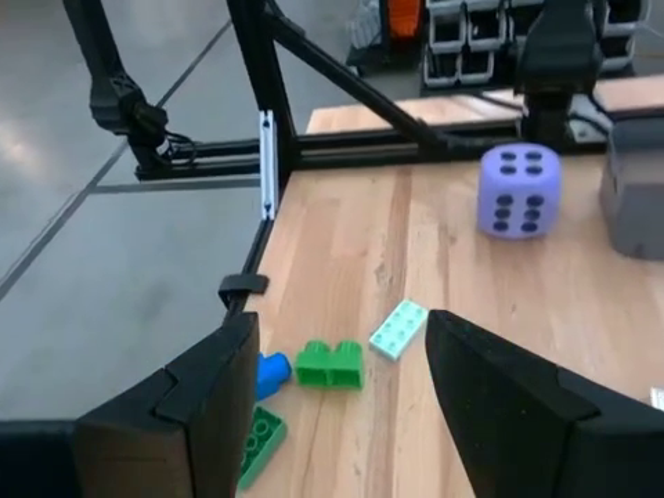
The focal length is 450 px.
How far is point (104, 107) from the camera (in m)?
0.66
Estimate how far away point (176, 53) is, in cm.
356.3
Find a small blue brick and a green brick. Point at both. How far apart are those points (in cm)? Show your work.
Small blue brick: at (273, 374), depth ≈ 42.9 cm
Green brick: at (270, 428), depth ≈ 39.7 cm
Difference in the image plane ≈ 4.0 cm
Depth difference = 42.9 - 39.7 = 3.2 cm
Distance = sqrt(difference in the image plane^2 + depth difference^2) = sqrt(4.0^2 + 3.2^2) = 5.1 cm
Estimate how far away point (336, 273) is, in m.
0.54
